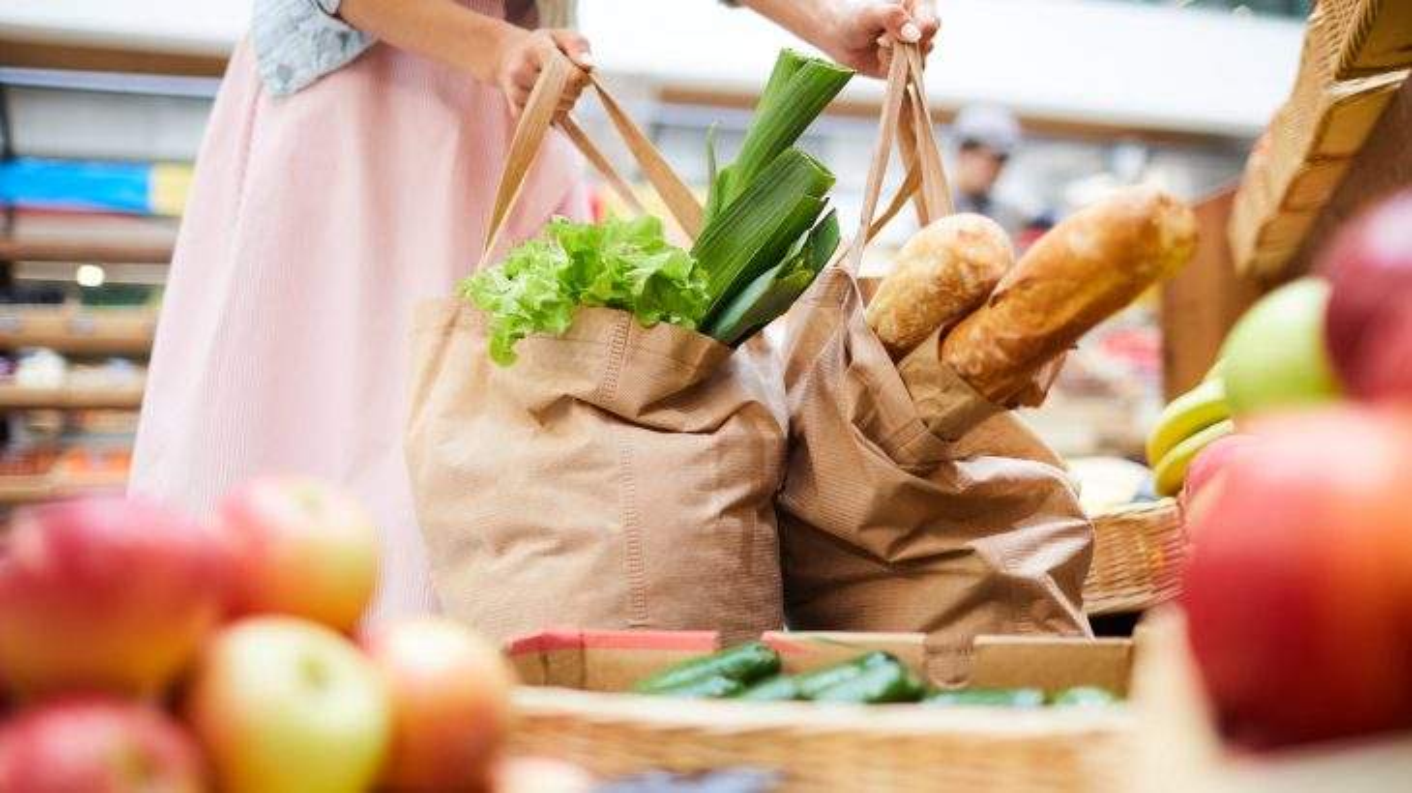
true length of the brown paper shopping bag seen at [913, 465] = 0.51 metres.
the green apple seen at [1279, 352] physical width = 0.08 metres.
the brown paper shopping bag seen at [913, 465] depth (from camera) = 1.63 metres.
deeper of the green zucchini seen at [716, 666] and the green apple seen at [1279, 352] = The green zucchini.
